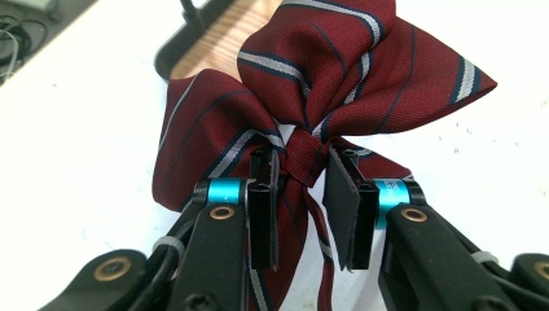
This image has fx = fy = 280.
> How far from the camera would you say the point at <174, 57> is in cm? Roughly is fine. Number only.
22
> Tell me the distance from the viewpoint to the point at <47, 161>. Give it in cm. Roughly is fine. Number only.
21
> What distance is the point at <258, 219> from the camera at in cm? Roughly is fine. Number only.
8
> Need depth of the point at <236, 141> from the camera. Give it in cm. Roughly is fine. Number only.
10
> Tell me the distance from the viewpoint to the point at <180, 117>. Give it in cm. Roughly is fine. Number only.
11
